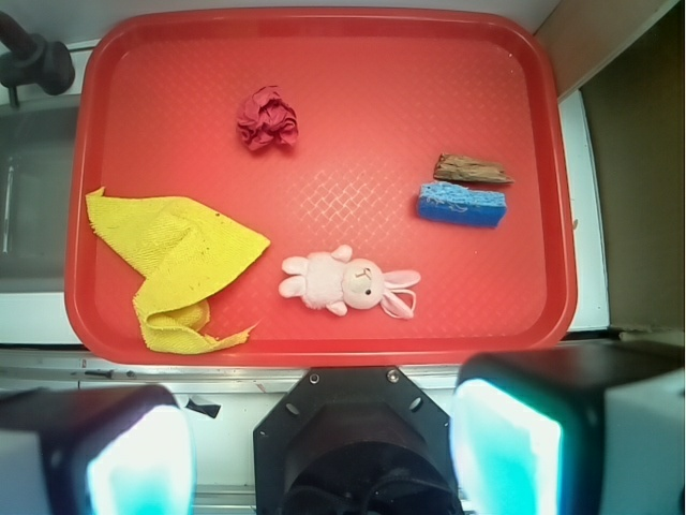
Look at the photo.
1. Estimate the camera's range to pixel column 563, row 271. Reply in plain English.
The camera is separated from pixel column 563, row 271 by 0.29 m.
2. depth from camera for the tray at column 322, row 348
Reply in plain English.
The tray at column 322, row 348 appears at a camera distance of 0.27 m.
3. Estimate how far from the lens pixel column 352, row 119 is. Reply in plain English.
Measured from the camera, pixel column 352, row 119 is 0.30 m away.
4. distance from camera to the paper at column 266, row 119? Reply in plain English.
The distance between the lens and the paper at column 266, row 119 is 0.29 m.
